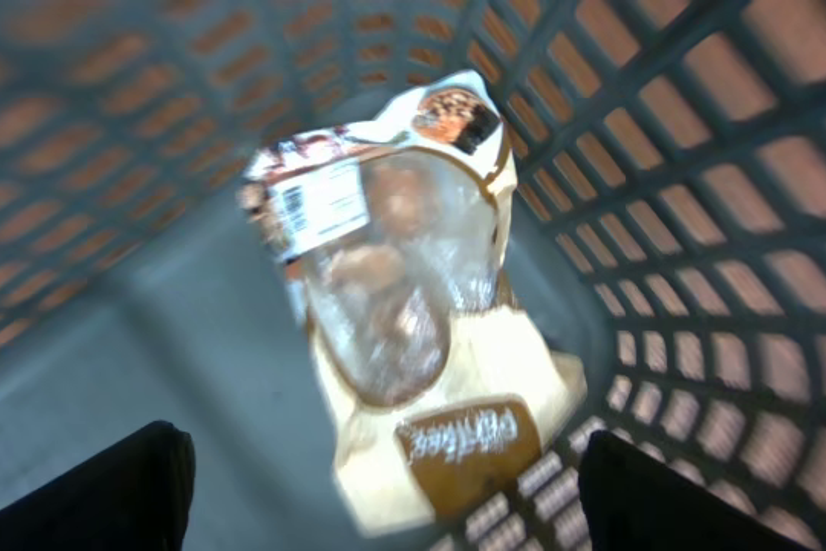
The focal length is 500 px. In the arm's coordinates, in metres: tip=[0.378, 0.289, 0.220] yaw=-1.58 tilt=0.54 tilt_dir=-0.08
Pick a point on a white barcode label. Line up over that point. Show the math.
White barcode label: at (317, 199)
Where the gripper would land: (366, 368)
Error right in the picture ~ -0.027 m
Error up in the picture ~ 0.087 m
Picture right, in the arm's axes = (cos(yaw), sin(yaw)) = (cos(-1.58), sin(-1.58)) = (-0.009, -1.000)
Picture up, in the arm's axes = (-sin(yaw), cos(yaw)) = (1.000, -0.009)
Move = error right * picture right + error up * picture up = -0.027 * (-0.009, -1.000) + 0.087 * (1.000, -0.009) = (0.087, 0.026) m
New position = tip + move = (0.378, 0.289) + (0.087, 0.026) = (0.465, 0.315) m
Distance to move = sqrt(0.087**2 + 0.026**2) = 0.091 m
Lined up before the move (within 0.02 m)? 0.091 >= 0.02, so no
